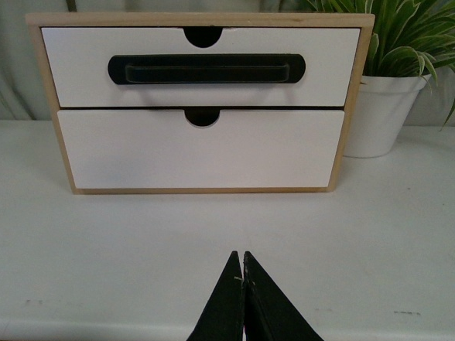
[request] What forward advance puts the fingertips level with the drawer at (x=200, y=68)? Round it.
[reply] roughly 0.24 metres
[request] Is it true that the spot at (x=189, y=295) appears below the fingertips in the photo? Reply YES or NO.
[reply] YES
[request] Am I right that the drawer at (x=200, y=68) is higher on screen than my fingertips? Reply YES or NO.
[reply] YES
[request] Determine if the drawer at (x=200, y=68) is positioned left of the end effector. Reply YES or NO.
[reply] YES
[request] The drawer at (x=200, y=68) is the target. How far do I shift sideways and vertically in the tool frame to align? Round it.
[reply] left 0.02 metres and up 0.02 metres
